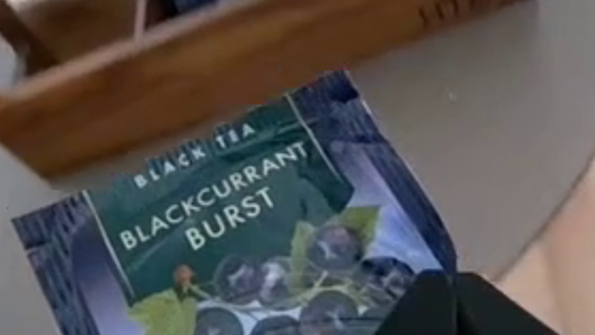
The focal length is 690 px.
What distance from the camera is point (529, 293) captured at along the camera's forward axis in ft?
0.669

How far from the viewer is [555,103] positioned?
24.2 centimetres

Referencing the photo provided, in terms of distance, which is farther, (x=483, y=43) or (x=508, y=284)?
(x=483, y=43)

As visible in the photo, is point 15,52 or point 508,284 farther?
point 15,52

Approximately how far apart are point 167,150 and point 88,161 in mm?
39

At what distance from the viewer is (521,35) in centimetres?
27.0

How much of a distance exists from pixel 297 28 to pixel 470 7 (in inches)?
2.81

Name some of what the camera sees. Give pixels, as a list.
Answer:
- sachet (235, 278)

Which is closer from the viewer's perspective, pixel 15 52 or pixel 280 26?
pixel 280 26

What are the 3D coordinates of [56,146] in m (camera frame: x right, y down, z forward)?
(-0.105, -0.009, 0.323)

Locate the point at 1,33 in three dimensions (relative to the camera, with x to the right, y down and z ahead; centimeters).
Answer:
(-13.7, -6.3, 34.5)

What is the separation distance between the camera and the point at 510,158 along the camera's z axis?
0.236m

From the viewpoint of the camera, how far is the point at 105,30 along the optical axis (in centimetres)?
35.9

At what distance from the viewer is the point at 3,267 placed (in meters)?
0.317

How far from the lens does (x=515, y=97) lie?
252 mm

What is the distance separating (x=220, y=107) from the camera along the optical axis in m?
0.311

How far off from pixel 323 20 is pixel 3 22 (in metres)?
0.161

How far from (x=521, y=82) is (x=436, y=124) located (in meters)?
0.036
